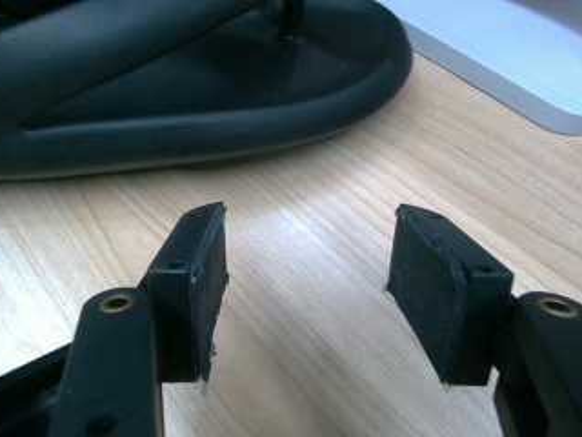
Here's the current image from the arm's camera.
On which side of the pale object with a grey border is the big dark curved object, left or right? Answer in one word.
Left
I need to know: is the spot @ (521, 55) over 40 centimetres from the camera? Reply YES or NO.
NO
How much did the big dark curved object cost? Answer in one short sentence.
I can't tell its price from the photo.
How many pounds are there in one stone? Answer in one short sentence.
There are 14 pounds in one stone.
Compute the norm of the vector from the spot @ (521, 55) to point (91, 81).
approx 21 centimetres
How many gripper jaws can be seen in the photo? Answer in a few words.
Two jaws
